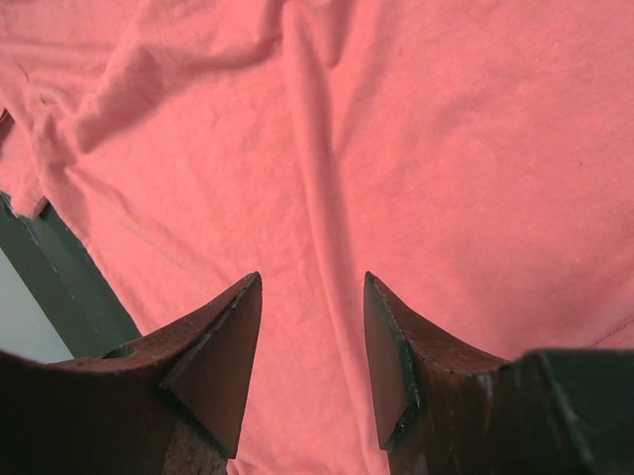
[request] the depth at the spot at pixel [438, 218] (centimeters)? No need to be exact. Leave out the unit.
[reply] 24
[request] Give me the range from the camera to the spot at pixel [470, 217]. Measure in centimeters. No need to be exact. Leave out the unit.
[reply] 24
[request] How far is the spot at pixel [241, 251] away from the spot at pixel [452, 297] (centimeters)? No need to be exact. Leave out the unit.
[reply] 16
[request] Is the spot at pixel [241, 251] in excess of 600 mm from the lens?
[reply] No.
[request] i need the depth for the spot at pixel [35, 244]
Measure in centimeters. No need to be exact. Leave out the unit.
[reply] 40
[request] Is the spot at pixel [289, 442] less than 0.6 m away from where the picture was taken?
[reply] Yes.
